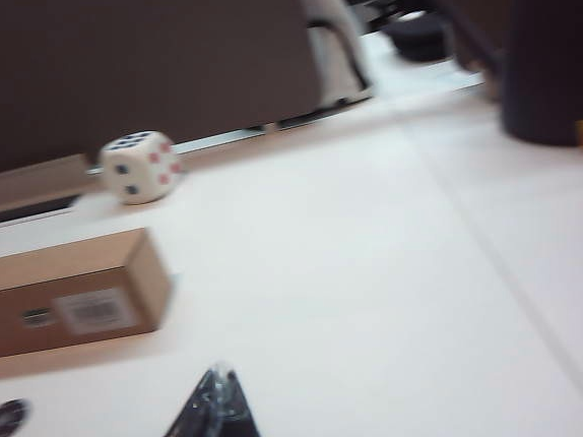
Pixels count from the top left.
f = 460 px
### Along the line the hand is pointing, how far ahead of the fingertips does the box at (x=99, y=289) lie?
0.212 meters.

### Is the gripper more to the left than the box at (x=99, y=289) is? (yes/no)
No.

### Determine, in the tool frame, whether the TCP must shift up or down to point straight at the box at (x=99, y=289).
Down.

